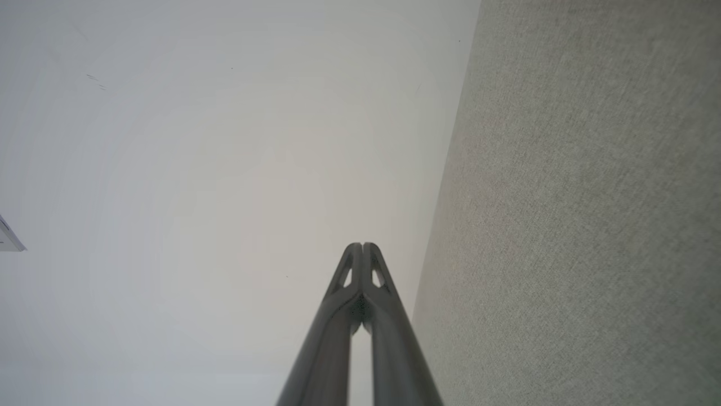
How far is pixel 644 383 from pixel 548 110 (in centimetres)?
15.2

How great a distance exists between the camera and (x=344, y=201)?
0.595 m

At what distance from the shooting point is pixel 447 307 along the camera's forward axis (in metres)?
0.354

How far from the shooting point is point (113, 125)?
1.653 feet

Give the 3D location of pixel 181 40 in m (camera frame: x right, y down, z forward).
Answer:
(-0.298, -0.269, 0.458)

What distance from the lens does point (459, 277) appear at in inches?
12.38

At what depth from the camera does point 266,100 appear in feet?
1.717

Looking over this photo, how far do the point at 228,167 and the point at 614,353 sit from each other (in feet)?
1.987

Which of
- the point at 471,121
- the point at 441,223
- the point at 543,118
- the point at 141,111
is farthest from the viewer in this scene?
the point at 141,111

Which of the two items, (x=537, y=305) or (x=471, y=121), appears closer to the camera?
(x=537, y=305)

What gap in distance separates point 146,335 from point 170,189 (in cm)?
45.7

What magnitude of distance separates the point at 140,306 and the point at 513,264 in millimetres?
864

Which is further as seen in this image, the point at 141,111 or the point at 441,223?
the point at 141,111

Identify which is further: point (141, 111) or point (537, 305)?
point (141, 111)

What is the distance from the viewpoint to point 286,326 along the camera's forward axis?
79.0 cm

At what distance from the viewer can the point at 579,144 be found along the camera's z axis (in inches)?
5.94

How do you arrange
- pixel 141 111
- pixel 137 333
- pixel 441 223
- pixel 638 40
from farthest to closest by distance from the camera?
pixel 137 333
pixel 141 111
pixel 441 223
pixel 638 40

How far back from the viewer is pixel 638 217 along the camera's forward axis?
12.0 cm

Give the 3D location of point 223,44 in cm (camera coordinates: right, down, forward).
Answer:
(-23.2, -26.9, 47.1)

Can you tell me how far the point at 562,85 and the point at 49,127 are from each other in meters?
0.759

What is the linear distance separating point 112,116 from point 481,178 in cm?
62.6

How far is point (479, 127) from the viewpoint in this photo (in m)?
0.274

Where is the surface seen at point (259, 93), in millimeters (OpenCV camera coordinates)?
(-185, -200, 518)
